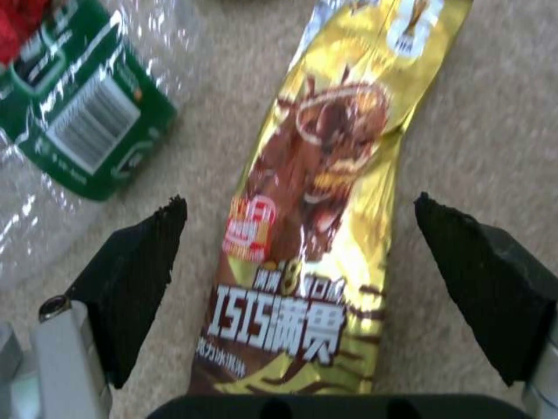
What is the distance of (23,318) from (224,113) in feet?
0.422

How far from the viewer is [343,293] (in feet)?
0.345

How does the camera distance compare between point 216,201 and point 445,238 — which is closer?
point 445,238

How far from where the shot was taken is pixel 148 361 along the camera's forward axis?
0.414 feet

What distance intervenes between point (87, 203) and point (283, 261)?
114mm

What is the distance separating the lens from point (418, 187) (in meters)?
0.133

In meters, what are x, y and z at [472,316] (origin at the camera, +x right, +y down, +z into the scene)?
(0.061, 0.025, 0.088)

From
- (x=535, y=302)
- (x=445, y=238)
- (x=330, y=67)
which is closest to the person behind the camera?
(x=535, y=302)

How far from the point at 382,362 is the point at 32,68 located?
0.535 feet

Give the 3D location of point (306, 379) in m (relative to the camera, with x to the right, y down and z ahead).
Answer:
(0.010, 0.046, 0.103)

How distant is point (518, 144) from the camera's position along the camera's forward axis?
5.23 inches

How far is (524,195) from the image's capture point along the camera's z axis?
4.94 inches

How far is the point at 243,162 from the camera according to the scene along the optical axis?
0.149 metres

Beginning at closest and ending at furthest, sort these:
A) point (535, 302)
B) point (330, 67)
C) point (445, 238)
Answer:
point (535, 302) < point (445, 238) < point (330, 67)

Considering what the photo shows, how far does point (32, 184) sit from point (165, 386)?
104 mm

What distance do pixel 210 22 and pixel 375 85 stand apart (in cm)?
11.4

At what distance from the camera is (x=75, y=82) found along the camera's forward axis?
112mm

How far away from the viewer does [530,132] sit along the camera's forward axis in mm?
134

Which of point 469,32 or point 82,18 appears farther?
point 469,32

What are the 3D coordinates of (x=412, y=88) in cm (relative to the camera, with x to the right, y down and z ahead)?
(5.9, -4.1, 12.5)

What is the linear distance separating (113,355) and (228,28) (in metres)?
0.155

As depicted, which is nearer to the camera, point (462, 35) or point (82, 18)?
point (82, 18)

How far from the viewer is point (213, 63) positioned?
0.171 m
